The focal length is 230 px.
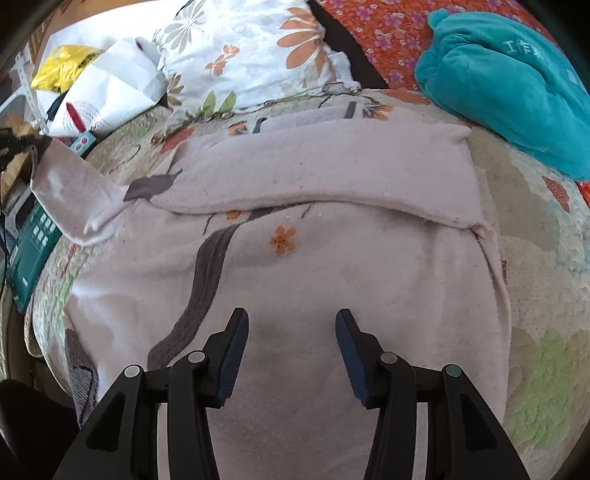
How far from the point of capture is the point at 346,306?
12.4 cm

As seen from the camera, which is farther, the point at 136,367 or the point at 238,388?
the point at 238,388

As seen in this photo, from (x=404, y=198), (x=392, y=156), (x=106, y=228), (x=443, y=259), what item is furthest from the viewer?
(x=106, y=228)

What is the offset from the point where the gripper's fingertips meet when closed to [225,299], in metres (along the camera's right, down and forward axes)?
(-0.046, -0.006, 0.019)

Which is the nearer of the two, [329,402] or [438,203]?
[329,402]

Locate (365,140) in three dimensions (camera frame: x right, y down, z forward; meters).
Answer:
(0.075, -0.115, 0.202)

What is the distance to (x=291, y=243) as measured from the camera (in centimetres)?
15.1

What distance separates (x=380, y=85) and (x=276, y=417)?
53.6cm

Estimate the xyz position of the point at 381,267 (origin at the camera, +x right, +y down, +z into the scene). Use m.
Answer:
(0.055, 0.008, 0.131)

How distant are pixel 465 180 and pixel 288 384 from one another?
20.7 cm

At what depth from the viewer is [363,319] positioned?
0.117 meters

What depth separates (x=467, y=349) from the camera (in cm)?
9.0

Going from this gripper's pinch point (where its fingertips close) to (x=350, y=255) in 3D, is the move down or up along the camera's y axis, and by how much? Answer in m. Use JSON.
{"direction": "up", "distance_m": 0.036}

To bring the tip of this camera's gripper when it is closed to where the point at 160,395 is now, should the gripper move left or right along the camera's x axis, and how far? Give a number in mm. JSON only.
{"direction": "left", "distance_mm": 49}

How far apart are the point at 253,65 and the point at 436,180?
36.2cm

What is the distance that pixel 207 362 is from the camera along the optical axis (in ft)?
0.241

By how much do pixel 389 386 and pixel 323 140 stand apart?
226 millimetres

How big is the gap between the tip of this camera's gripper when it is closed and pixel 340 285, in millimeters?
33

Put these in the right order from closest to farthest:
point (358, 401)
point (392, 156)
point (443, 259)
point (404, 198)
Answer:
point (358, 401) → point (443, 259) → point (404, 198) → point (392, 156)

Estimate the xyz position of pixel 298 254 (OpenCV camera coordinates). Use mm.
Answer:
(5, 0, 151)

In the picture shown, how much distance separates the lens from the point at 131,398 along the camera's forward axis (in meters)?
0.049

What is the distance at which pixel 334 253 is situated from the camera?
14.4cm

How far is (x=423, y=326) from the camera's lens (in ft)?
0.347

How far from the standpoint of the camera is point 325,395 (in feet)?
0.326

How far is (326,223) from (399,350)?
3.81 inches

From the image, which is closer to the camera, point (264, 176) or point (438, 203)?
point (438, 203)
